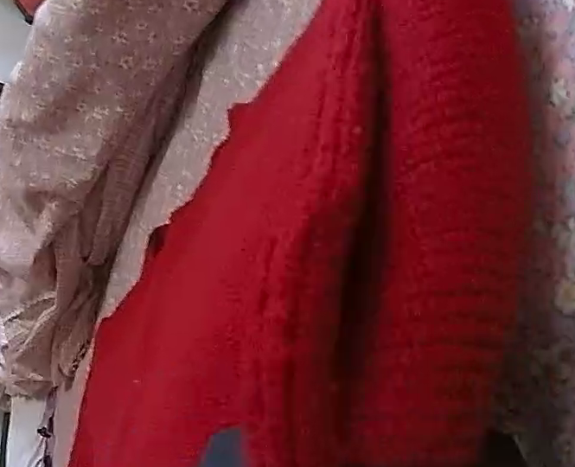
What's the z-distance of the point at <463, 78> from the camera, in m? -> Approximately 0.101 m
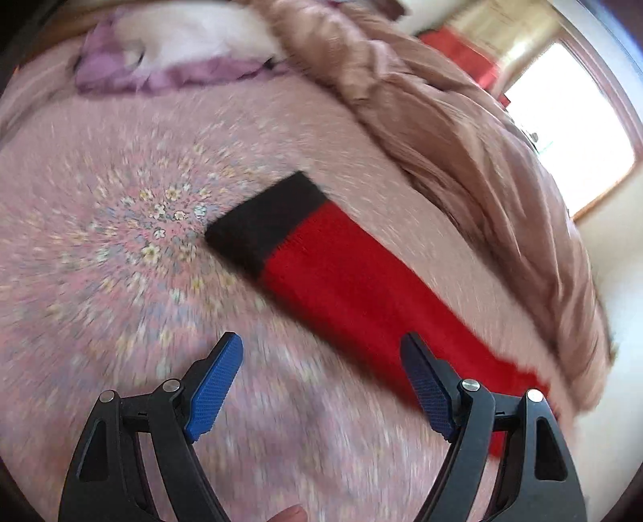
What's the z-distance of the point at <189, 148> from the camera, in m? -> Approximately 0.145 m
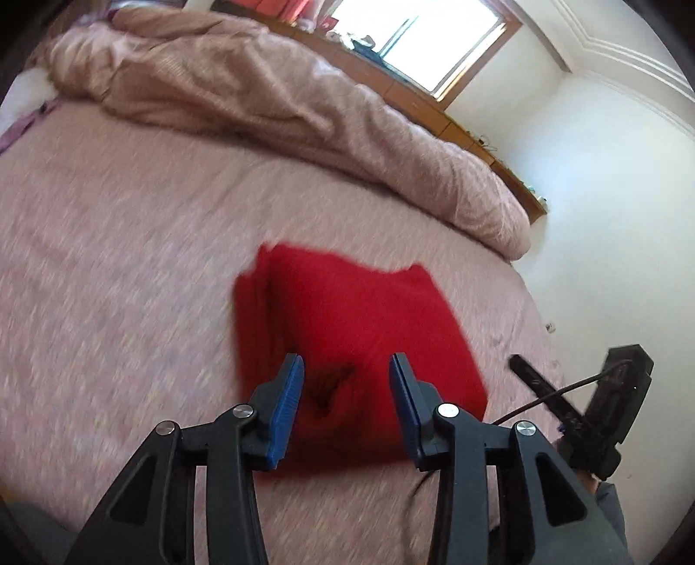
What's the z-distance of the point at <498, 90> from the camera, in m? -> Approximately 1.852 m
